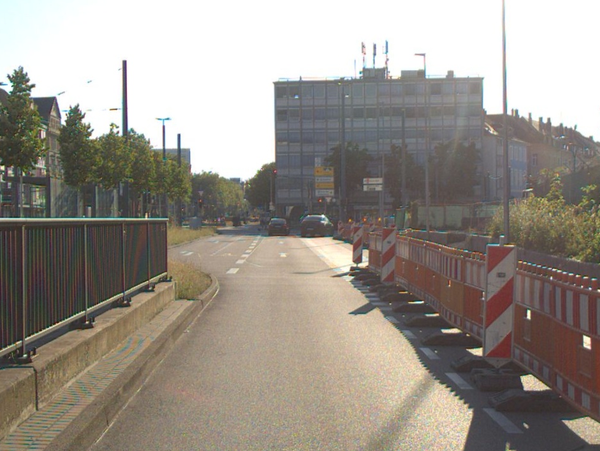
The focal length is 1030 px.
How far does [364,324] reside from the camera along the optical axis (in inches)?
595

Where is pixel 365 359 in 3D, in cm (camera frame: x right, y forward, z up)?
(72, 1133, -140)

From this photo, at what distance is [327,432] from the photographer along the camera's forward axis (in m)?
7.52

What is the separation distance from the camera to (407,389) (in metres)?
9.59

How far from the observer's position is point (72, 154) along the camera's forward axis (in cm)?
4140

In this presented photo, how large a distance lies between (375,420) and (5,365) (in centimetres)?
280

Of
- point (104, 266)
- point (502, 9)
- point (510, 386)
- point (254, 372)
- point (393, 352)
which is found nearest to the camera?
point (510, 386)

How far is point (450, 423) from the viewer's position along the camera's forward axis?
7.88 meters

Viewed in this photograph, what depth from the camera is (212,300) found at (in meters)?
19.0

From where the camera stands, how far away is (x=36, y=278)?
805 centimetres

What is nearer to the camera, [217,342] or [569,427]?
[569,427]

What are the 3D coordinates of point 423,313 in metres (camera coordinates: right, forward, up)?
(1.94, 16.15, -1.32)

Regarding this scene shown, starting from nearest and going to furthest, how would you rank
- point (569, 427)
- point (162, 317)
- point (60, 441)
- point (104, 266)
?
1. point (60, 441)
2. point (569, 427)
3. point (104, 266)
4. point (162, 317)

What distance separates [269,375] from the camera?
10220 mm

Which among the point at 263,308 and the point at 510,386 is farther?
the point at 263,308

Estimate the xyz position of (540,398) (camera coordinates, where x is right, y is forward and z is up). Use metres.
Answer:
(2.00, 8.57, -1.37)

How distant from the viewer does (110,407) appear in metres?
7.66

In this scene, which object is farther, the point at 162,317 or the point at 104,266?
the point at 162,317

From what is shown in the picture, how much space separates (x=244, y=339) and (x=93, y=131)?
30.4 meters

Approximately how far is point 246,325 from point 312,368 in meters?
4.23

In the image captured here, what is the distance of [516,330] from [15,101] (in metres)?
24.7

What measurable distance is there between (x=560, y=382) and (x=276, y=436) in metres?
2.54

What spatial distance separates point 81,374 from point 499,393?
3575 millimetres
